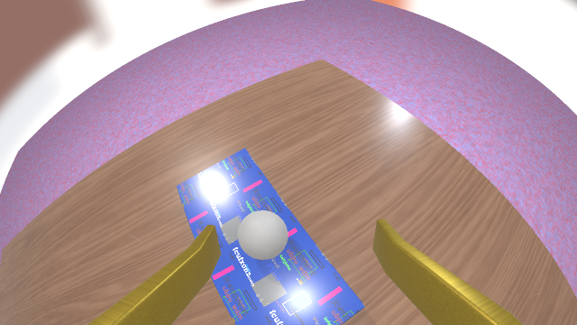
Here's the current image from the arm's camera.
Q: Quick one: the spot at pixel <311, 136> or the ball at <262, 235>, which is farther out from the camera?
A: the spot at pixel <311, 136>
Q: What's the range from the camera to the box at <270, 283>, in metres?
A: 0.161 metres
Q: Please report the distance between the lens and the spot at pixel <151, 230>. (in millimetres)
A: 245 millimetres
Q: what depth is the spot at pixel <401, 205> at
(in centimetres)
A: 23.4 centimetres
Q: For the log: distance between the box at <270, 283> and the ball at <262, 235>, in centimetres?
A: 4.8 centimetres
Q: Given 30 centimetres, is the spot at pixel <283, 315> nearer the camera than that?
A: yes
